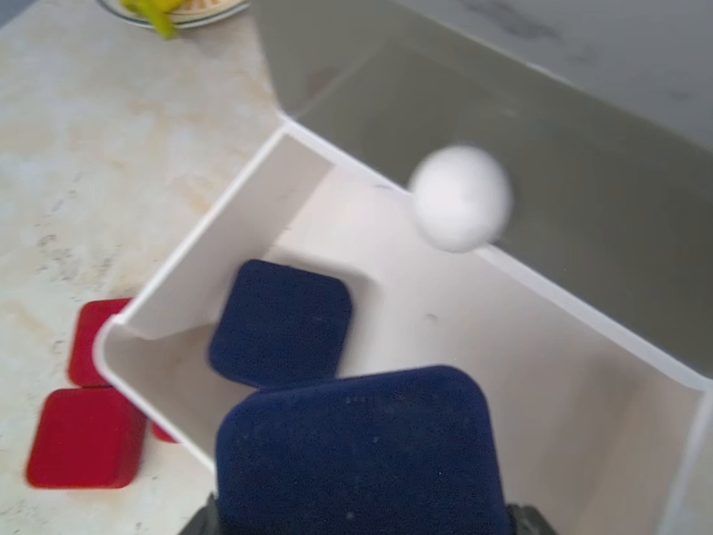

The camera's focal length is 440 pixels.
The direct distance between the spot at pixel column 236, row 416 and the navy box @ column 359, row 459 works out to 0.028 m.
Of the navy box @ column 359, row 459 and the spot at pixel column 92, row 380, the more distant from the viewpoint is the spot at pixel column 92, row 380.
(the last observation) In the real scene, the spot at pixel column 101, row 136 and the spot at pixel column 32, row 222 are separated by 0.089 m, point to point.
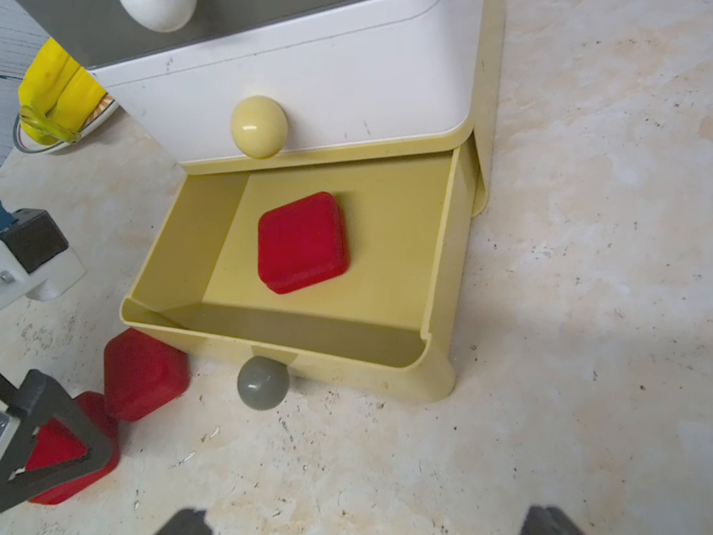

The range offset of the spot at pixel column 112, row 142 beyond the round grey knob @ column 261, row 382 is 0.253 m.
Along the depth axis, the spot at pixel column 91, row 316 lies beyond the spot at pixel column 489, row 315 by 0.129 m.
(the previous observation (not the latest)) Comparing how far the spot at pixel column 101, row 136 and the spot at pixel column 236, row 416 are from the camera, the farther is the spot at pixel column 101, row 136.
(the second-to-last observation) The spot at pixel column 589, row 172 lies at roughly 0.106 m from the camera.
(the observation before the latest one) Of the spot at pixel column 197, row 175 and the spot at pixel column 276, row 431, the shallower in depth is the spot at pixel column 276, row 431.
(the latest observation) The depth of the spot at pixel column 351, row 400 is 0.255 m.
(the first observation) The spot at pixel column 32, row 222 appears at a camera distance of 0.377 m.
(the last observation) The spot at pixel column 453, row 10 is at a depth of 0.189 m.
